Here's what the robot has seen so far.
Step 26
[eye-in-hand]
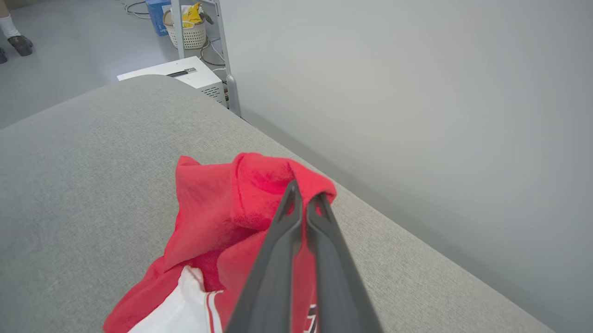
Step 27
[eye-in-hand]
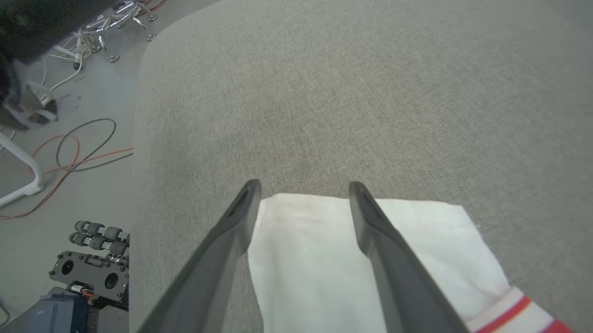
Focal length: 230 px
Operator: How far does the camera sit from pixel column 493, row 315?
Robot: Its depth is about 103 millimetres.
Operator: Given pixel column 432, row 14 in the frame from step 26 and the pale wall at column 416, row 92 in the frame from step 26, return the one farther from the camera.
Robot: The pale wall at column 416, row 92 in the frame from step 26, by depth.
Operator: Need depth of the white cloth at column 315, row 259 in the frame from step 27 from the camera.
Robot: It's 135 millimetres away.
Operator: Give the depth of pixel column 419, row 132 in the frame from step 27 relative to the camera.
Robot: 162 millimetres.
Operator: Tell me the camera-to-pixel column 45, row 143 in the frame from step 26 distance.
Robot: Its depth is about 385 millimetres.
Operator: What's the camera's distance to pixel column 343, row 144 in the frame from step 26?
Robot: About 568 millimetres from the camera.
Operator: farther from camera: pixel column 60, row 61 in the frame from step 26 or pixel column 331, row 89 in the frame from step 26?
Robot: I think pixel column 60, row 61 in the frame from step 26.
